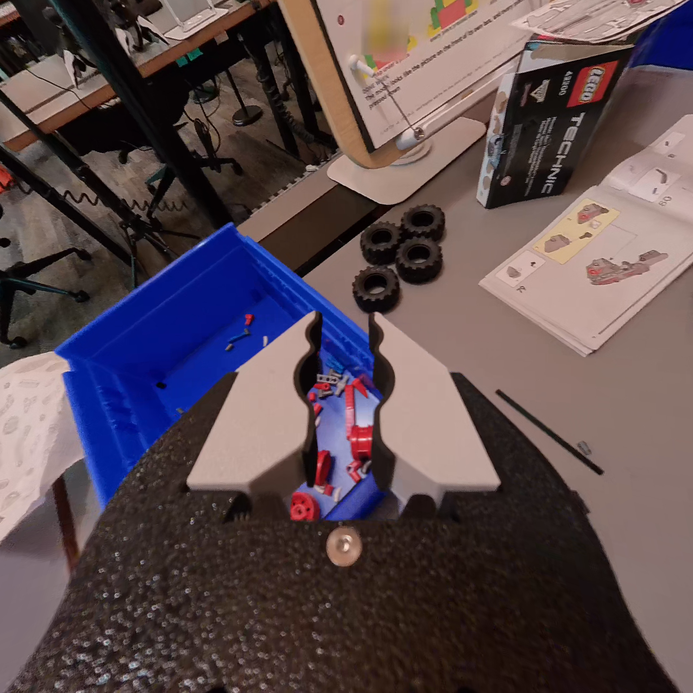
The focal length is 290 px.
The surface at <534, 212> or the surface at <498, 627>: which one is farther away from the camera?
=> the surface at <534, 212>
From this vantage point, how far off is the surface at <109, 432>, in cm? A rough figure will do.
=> roughly 25 cm
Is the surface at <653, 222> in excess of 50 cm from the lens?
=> no
